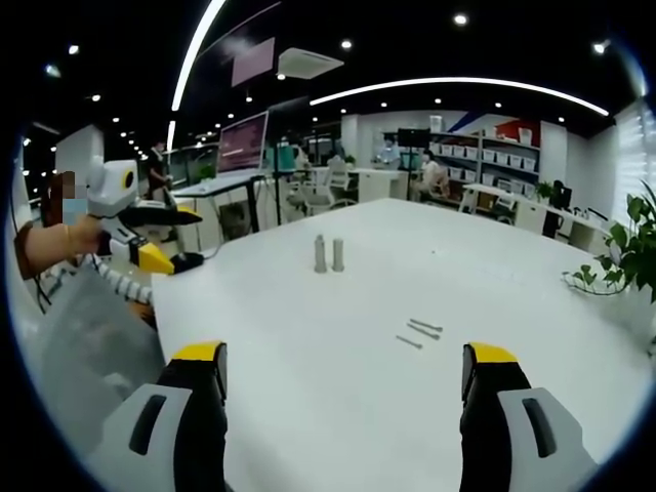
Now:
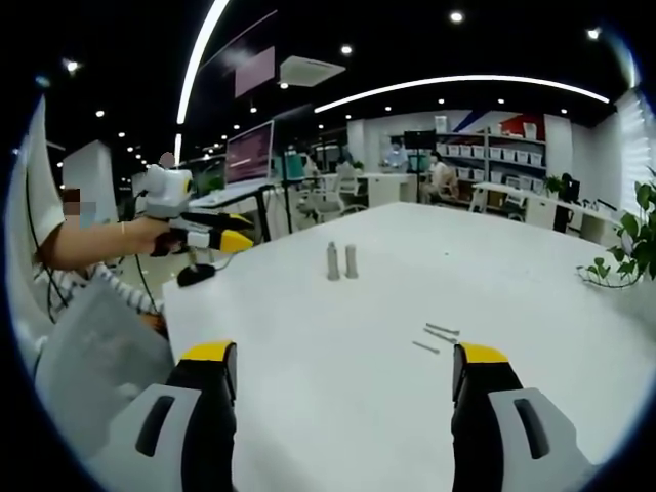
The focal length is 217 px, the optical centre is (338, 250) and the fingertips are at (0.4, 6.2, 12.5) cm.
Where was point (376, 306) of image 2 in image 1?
[362, 301]
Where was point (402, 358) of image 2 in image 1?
[388, 354]
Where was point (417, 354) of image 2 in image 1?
[401, 349]
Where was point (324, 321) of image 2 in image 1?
[310, 313]
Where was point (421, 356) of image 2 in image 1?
[405, 351]
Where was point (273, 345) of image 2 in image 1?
[259, 337]
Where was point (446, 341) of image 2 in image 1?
[429, 337]
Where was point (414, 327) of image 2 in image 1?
[398, 322]
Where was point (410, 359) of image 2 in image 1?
[396, 355]
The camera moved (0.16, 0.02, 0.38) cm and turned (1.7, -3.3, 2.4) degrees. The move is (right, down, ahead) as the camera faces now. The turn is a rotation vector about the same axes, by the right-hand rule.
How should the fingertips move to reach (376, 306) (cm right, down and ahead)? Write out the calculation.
Match in image 1: (362, 301)
Lens distortion: small
Corrected for the turn = (362, 301) rotated by (-1.7, 3.3, -2.4) degrees = (377, 307)
Disparity in x = 377 - 376 = 1 px, too small to triangulate
Estimated depth ≈ 33.7 cm
Right of the camera ≈ 6.1 cm
Down from the camera ≈ 9.1 cm
From the fingertips = (right, down, depth) - fingertips = (6.1, 9.1, 33.7) - (0.4, 6.2, 12.5) = (5.7, 2.9, 21.2) cm
Between the fingers? no
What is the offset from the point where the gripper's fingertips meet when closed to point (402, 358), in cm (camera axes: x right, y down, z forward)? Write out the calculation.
Match in image 1: (388, 354)
Lens distortion: too large to triangulate
Estimated depth ≈ 23.4 cm
Right of the camera ≈ 7.7 cm
Down from the camera ≈ 13.2 cm
From the fingertips = (right, down, depth) - fingertips = (7.7, 13.2, 23.4) - (0.4, 6.2, 12.5) = (7.3, 7.0, 10.9) cm
Between the fingers? no
